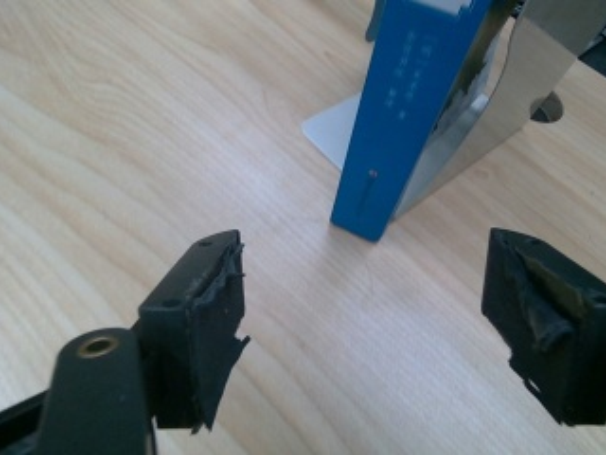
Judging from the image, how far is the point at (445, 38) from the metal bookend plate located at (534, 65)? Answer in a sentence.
I get 10.6 cm.

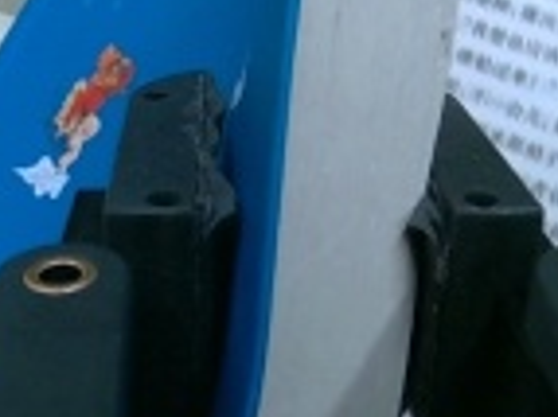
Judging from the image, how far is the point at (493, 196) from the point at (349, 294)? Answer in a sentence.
I get 1.6 cm.

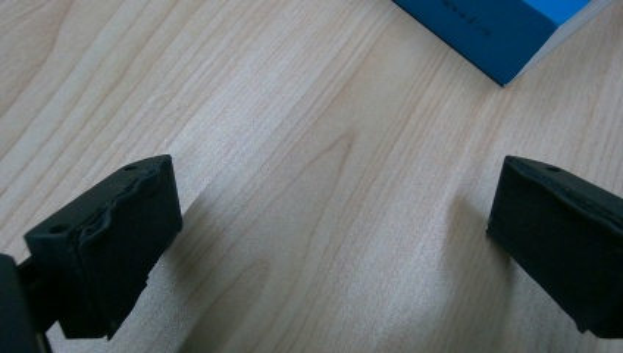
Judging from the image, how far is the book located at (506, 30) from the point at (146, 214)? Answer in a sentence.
I get 11.8 cm.

